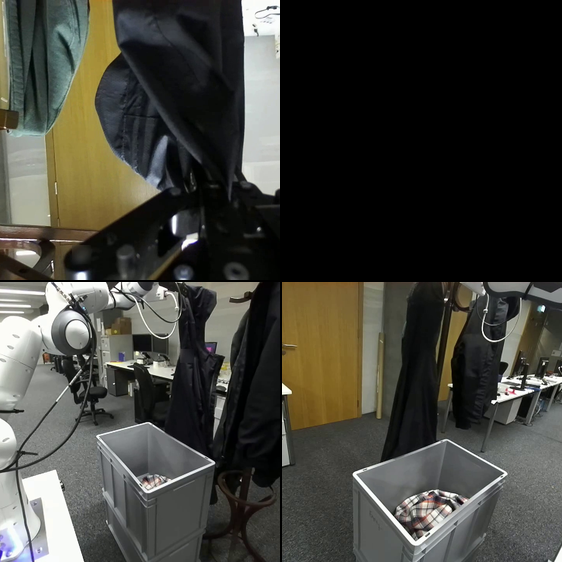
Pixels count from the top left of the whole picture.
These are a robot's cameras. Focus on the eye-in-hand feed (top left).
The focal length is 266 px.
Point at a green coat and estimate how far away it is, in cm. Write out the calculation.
Location: (44, 65)
Endpoints: (9, 68), (77, 68)
Span in the image = 77 - 9 = 68 px
Real span ≈ 9.4 cm
Distance from the camera = focal length · real span / span in the image = 266 · 9.4 / 68 = 36.8 cm
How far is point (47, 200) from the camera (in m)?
2.191
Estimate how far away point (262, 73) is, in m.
2.222
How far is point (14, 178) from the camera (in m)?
2.195
